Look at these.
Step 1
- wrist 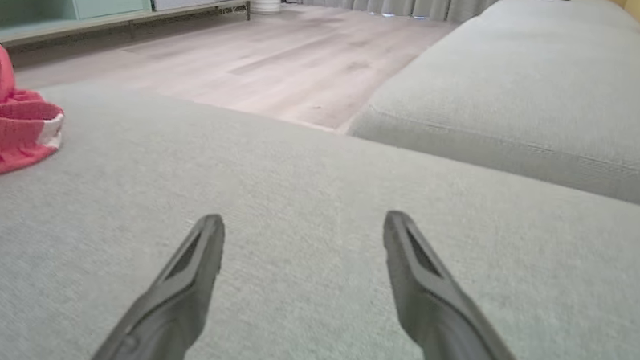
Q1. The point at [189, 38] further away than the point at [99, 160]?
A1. yes

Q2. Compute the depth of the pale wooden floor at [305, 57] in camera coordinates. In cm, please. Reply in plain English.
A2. That's 219.9 cm.

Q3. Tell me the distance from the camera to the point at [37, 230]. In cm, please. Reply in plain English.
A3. Depth: 23.1 cm.

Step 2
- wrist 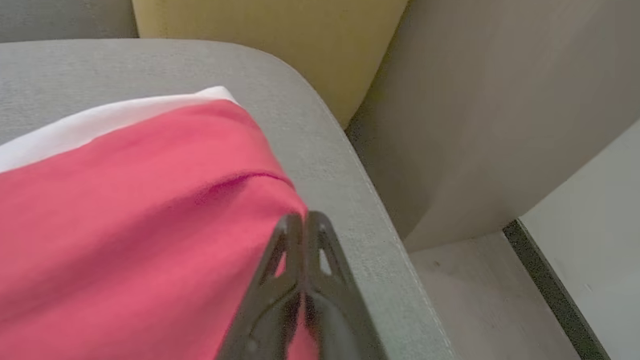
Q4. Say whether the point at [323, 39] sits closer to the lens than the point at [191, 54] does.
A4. no

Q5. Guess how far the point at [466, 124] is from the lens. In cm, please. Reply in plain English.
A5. Around 46.9 cm.

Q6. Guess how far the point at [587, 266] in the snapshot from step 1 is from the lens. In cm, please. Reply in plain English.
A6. 23.0 cm from the camera.

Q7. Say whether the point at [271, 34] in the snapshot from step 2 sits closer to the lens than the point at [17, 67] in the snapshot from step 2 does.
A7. no

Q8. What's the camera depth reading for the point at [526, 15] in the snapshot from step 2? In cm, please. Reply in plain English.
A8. The depth is 37.1 cm.

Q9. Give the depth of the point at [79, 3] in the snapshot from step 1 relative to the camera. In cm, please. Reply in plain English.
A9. Looks like 190.7 cm.

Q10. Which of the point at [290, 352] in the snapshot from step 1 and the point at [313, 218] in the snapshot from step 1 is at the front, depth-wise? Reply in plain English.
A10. That would be the point at [290, 352] in the snapshot from step 1.

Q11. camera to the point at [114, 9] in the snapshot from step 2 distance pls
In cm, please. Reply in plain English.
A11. 43.4 cm.

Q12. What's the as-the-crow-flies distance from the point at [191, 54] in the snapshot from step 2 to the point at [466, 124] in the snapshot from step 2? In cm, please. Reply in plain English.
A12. Close to 31.3 cm.

